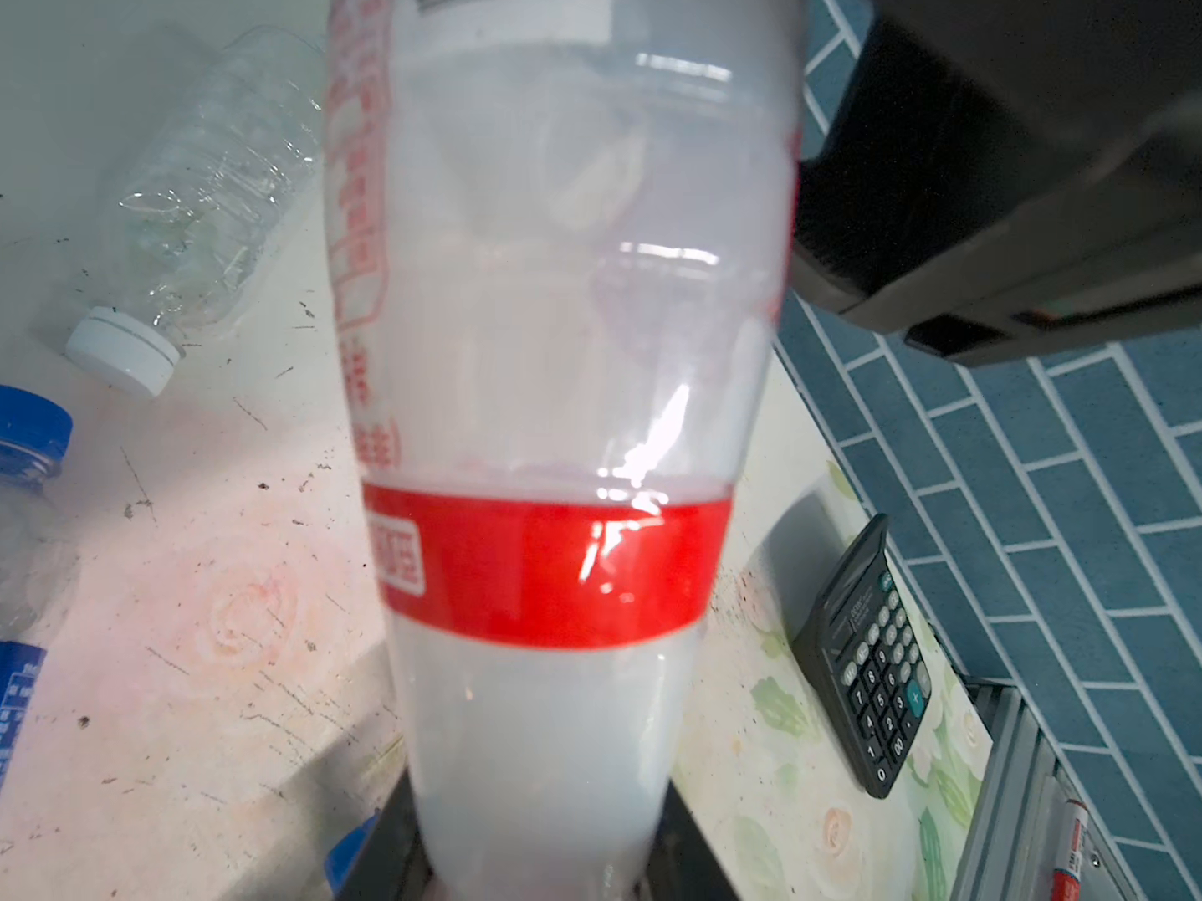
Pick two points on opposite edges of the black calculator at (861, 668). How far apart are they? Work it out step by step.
Actual size ~ 14.8 cm
Edge pixels: (834, 566), (893, 784)
Size in the image = sqrt((893 - 834)**2 + (784 - 566)**2) = 226 px
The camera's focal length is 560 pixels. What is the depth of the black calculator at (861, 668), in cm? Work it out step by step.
Distance = focal length * actual size / size in the image = 560 * 14.8 / 226 = 36.7 cm
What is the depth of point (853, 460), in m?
0.55
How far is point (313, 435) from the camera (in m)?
0.26
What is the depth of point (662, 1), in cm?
4.8
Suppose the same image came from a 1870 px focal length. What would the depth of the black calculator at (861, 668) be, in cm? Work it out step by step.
Distance = focal length * actual size / size in the image = 1870 * 14.8 / 226 = 122.5 cm
